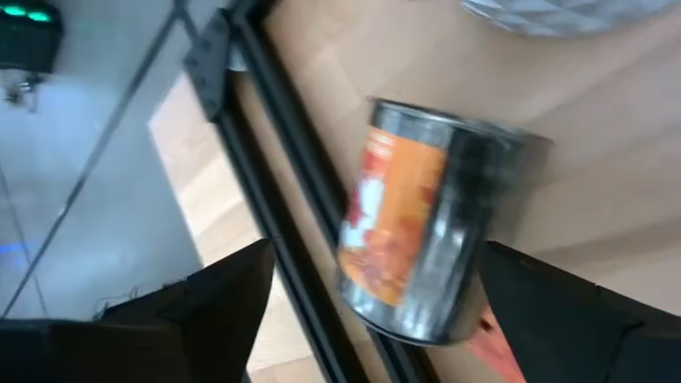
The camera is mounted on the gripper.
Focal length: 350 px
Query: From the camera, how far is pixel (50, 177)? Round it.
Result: 3.2 m
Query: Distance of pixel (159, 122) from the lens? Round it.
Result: 0.4 m
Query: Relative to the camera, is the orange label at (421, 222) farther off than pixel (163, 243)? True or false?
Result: False
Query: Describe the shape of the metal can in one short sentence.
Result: It is a cylinder.
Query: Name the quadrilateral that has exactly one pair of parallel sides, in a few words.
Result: A trapezoid (or trapezium)
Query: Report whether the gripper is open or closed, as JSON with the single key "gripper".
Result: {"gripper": "open"}
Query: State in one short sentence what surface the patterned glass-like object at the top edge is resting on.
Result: It is resting on the light wooden tabletop.
